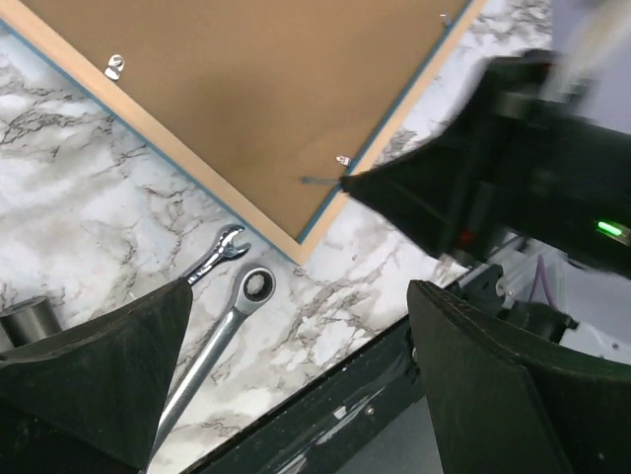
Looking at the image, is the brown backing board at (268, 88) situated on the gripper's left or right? For the brown backing board at (268, 88), it's left.
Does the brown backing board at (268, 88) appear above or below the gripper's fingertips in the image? In the image, the brown backing board at (268, 88) is above the gripper's fingertips.
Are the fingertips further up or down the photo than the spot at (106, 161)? In the photo, the fingertips appear further down.
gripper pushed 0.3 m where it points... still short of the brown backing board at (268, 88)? no
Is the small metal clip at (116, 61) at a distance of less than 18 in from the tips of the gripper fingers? yes
